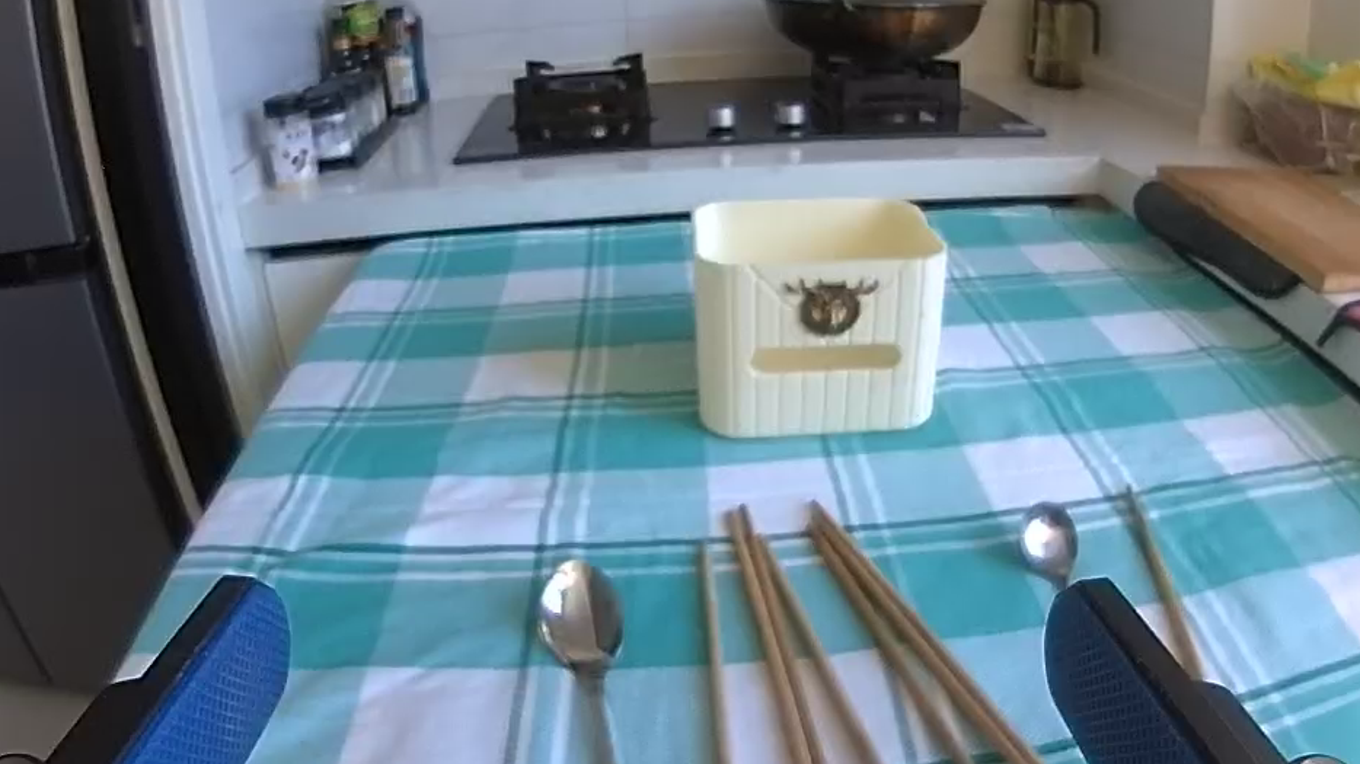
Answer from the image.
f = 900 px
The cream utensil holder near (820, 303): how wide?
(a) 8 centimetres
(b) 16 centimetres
(b)
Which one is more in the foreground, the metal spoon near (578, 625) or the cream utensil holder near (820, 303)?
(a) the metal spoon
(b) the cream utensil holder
(a)
